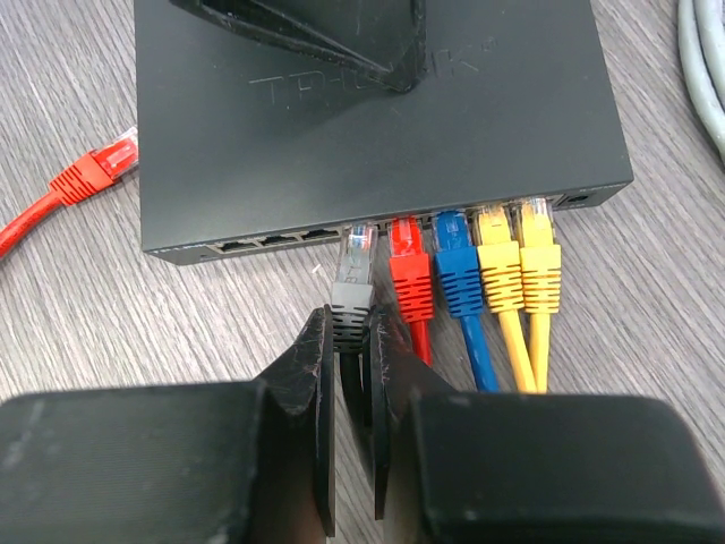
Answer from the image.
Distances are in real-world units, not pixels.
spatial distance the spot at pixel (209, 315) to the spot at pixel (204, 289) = 1.0 centimeters
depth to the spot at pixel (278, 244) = 15.5 centimeters
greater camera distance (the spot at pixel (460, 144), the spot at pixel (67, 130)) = the spot at pixel (67, 130)
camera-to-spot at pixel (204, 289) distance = 16.6 centimeters
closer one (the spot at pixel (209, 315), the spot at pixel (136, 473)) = the spot at pixel (136, 473)
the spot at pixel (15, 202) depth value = 17.8 centimeters
